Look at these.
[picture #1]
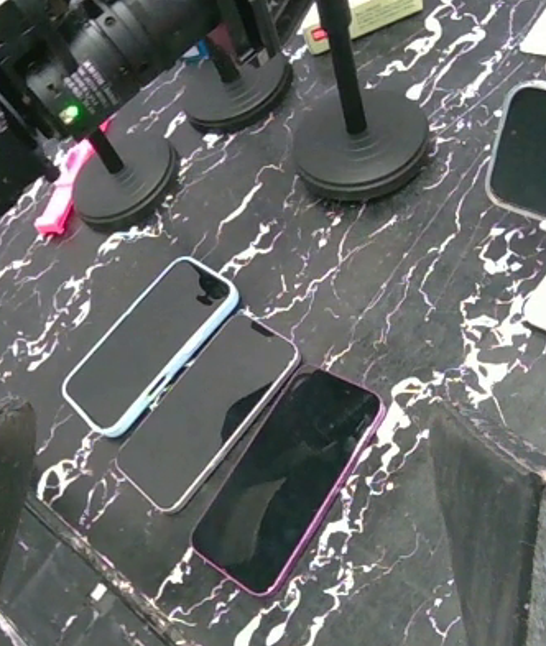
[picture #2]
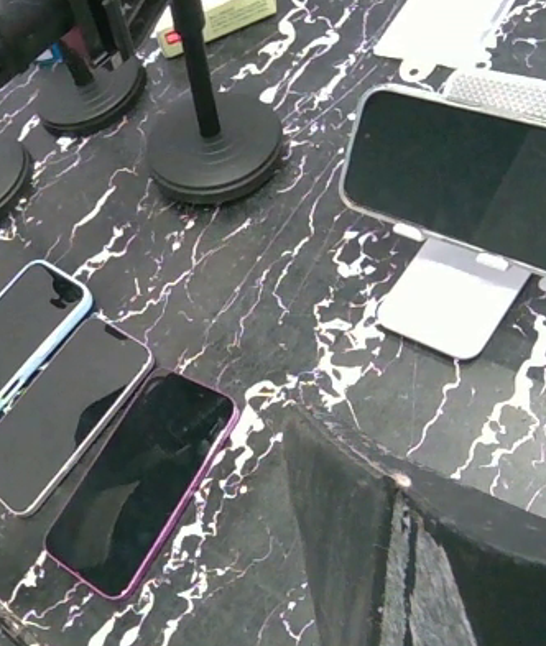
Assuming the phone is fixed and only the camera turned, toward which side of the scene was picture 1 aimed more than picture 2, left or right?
left
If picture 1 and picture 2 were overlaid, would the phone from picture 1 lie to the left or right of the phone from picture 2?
right
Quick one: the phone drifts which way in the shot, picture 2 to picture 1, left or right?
right
